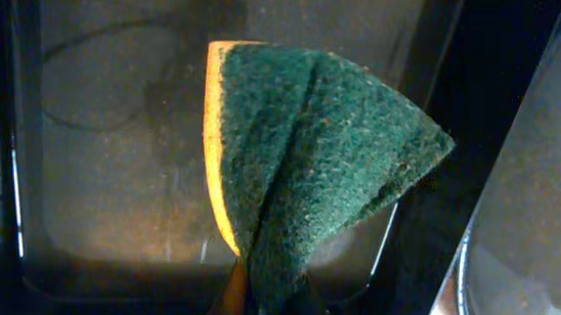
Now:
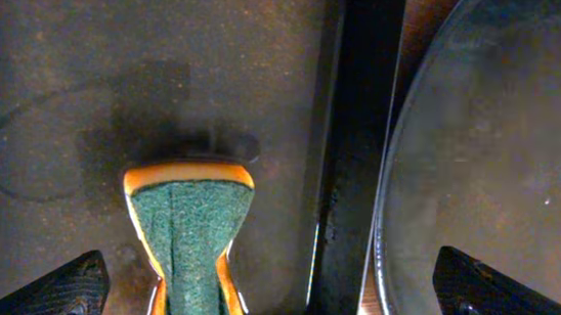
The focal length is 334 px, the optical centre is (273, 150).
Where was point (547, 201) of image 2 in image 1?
out of view
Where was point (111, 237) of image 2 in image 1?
[173, 178]
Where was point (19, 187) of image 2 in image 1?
[80, 114]
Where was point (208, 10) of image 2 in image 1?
out of view
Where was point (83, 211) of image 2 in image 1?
[145, 146]
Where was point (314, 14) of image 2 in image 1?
out of view
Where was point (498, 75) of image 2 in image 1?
out of view
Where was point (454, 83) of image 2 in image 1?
out of view
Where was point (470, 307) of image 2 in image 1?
on the gripper
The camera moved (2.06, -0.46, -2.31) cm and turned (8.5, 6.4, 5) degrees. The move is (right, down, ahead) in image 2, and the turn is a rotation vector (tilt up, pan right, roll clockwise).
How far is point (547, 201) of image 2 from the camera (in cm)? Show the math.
In image 1: out of view, so can't triangulate
Estimated depth ≈ 25.8 cm
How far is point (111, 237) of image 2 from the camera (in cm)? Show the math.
In image 1: (173, 178)
Lens distortion: small
With the camera's turn undone = (173, 178) rotated by (-8.5, -6.4, -5) degrees = (133, 242)
Disparity in x = 133 - 111 = 22 px
Pixels from centre = 133 - 273 = -140 px
Depth = (focal length · move right - pixels from centre · move ahead) / disparity = (334 · 2.06 - (-140) · (-2.31)) / 22 = (688.04 - 323.4) / 22 = 364.64 / 22 = 16.6 cm
